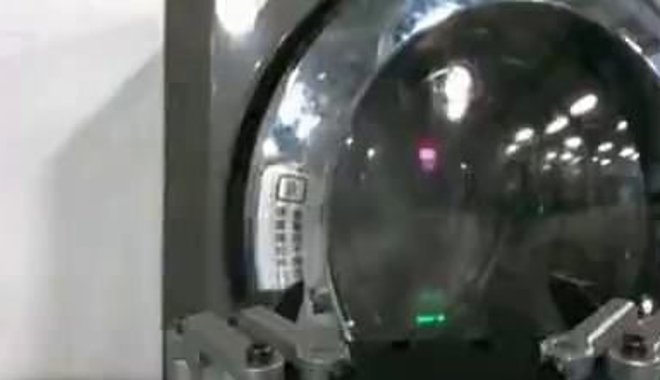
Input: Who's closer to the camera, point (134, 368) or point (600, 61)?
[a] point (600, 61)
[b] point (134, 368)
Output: [a]
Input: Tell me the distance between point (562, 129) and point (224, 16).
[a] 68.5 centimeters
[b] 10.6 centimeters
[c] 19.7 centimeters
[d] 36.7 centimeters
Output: [d]
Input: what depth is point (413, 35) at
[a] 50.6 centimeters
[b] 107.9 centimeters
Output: [a]
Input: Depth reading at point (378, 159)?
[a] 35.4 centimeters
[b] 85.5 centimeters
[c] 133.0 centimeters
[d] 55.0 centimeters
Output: [d]
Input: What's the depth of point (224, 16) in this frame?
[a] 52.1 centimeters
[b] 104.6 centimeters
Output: [a]
